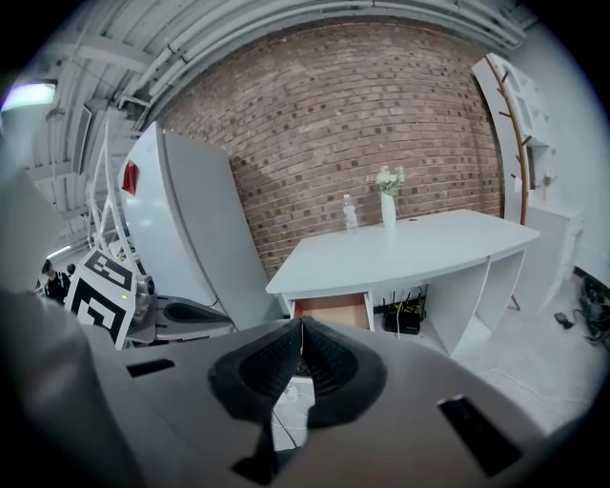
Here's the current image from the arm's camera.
How far is the surface at (218,249) from me, looking through this camera (inches)? Leave out the unit.

25.4

Say the depth of the surface at (298,294). Measure in inches. Leave out the unit.

18.7

Given the surface at (276,286) and the surface at (388,234), return the one closer to the camera.

surface at (276,286)

What's the camera depth reading for the surface at (209,295) (inches)? Leave out the unit.

20.7

At what distance from the camera does the surface at (393,128) appear (inches)? Leave out the unit.

25.6

please estimate depth for the surface at (302,213)
Measure in inches. Leave out the unit.

36.5

